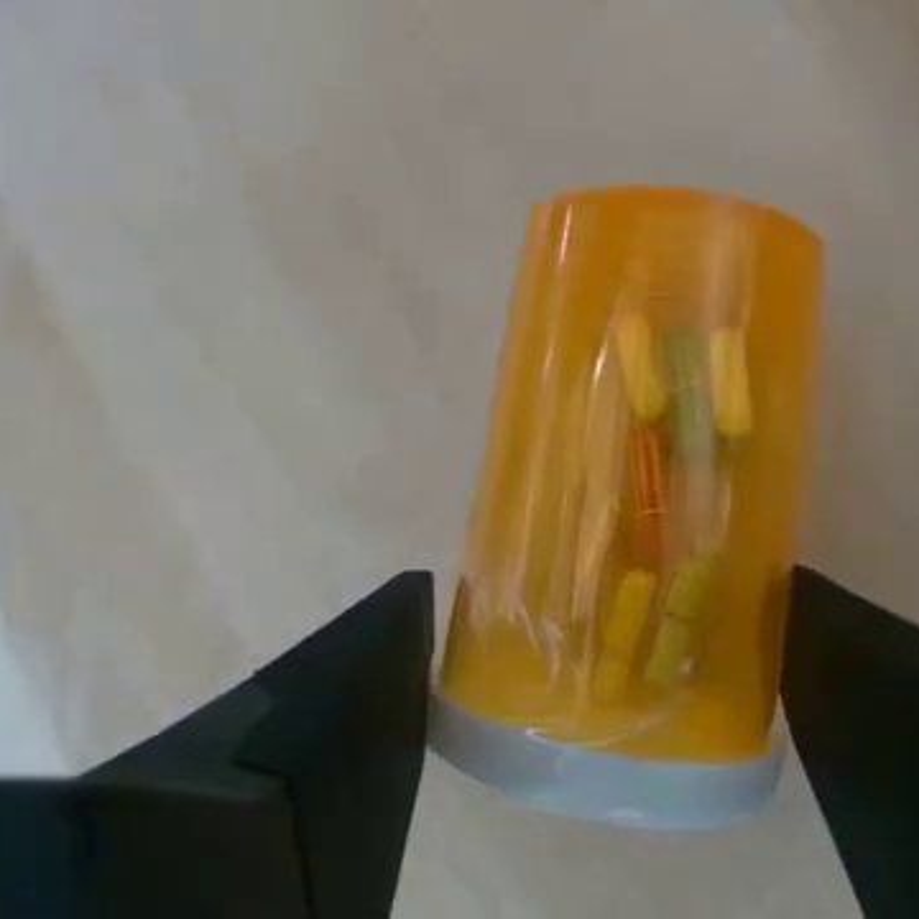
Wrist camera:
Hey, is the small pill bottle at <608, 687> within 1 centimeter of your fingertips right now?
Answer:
no
